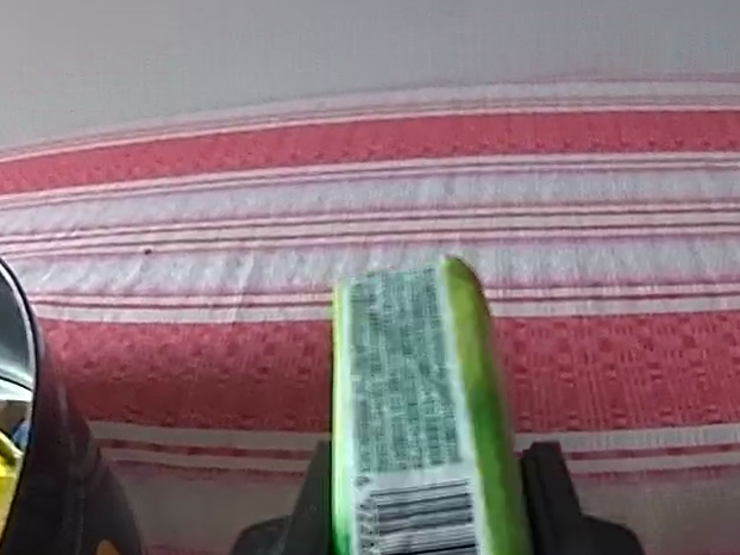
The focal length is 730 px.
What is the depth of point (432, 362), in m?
0.114
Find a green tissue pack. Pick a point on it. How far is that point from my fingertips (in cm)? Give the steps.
Where the fingertips would meet: at (433, 471), depth ≈ 13.1 cm
Green tissue pack: at (427, 480), depth ≈ 10.0 cm
Ahead = object depth − fingertip depth = 10.0 − 13.1 = -3.1 cm
Right of the fingertips ≈ -0.1 cm
Down from the fingertips ≈ -0.7 cm
Straight-line distance = √(ahead² + right² + down²) = √((-3.1)² + (-0.1)² + (-0.7)²) = 3.2 cm
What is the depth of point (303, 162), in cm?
34.8
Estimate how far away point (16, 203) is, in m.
0.357
